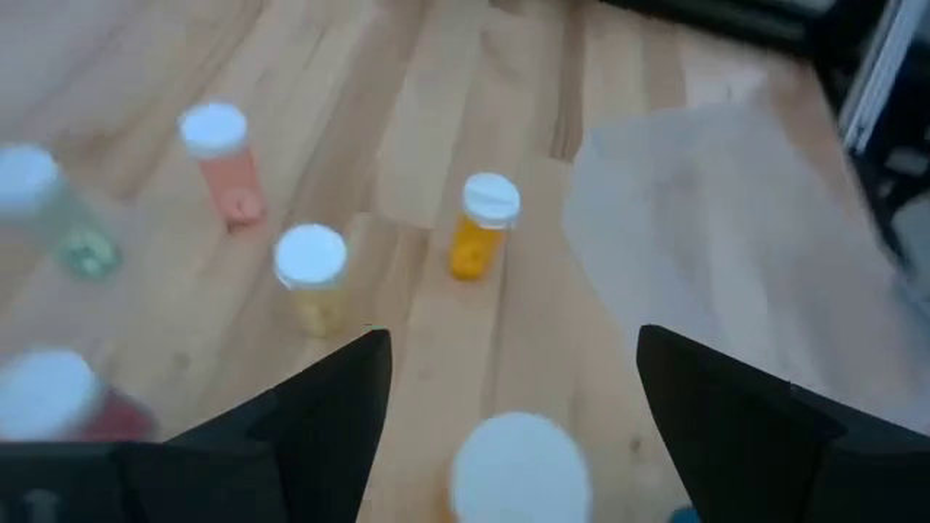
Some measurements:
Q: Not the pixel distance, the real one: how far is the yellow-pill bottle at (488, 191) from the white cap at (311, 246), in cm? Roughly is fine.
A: 8
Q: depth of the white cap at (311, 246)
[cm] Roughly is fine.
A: 18
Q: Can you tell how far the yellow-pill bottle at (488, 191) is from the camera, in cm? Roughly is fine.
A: 21
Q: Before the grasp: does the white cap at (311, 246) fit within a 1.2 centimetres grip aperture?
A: no
